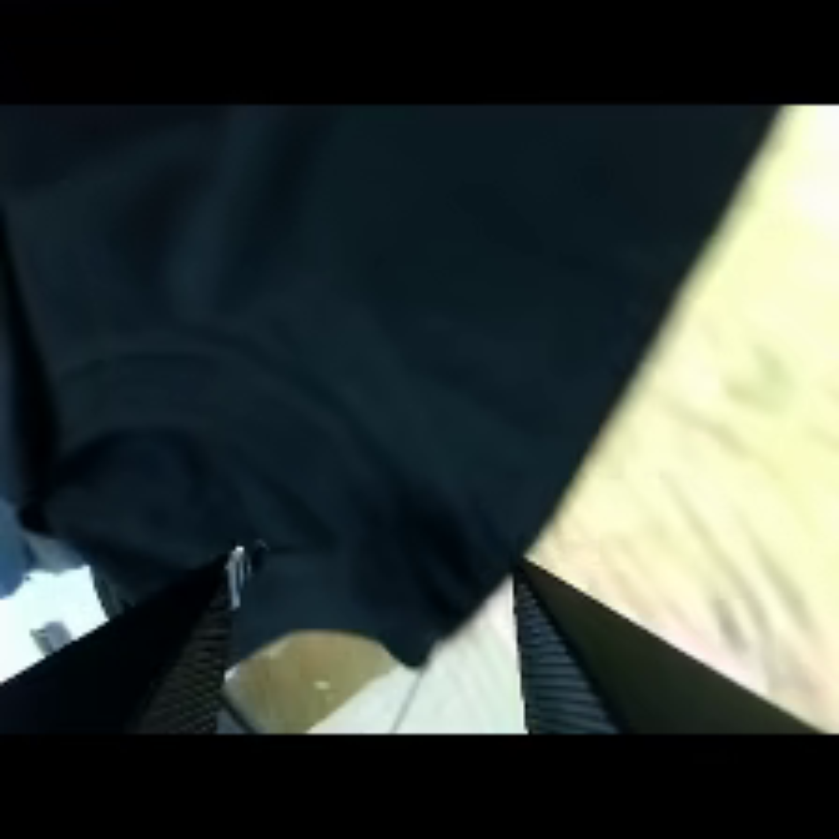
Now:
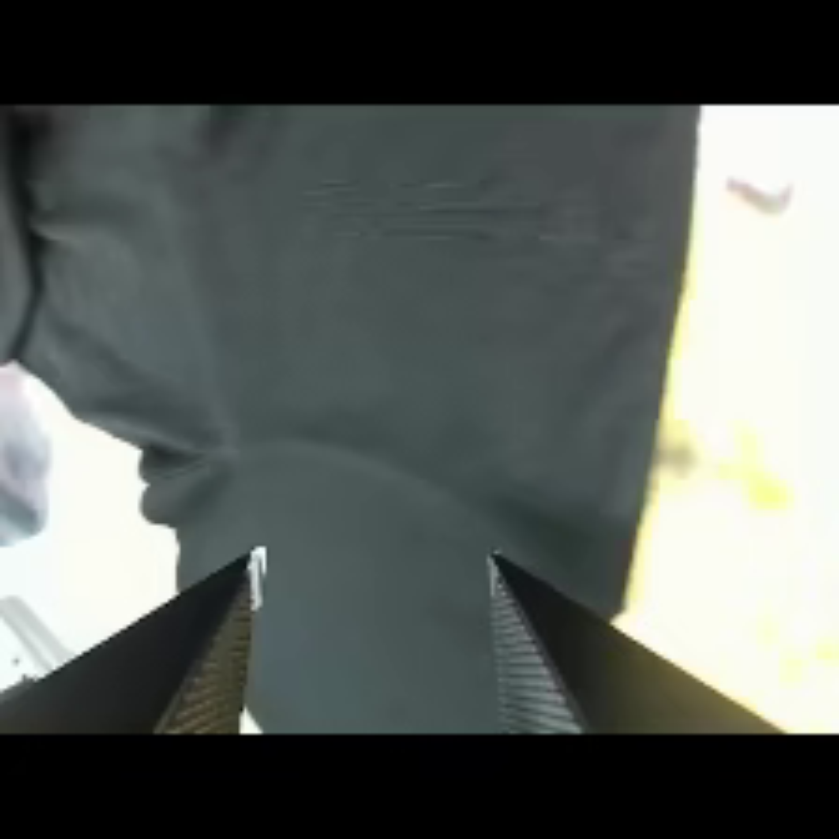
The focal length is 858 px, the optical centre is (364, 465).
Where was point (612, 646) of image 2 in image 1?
on the gripper
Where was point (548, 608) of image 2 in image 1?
on the gripper
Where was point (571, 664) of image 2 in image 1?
on the gripper
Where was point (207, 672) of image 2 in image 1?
on the gripper
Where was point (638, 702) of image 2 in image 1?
on the gripper
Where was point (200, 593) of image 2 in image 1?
on the gripper
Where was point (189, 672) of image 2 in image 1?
on the gripper
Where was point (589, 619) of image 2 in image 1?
on the gripper
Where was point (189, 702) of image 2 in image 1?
on the gripper
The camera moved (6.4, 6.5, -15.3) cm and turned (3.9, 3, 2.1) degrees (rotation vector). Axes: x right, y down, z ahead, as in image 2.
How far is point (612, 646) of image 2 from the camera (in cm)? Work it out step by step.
Same point in image 1: it moves with the camera, so can't triangulate
Depth by eye ≈ 12.5 cm
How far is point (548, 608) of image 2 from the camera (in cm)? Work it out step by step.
Same point in image 1: it moves with the camera, so can't triangulate
Depth by eye ≈ 13.9 cm
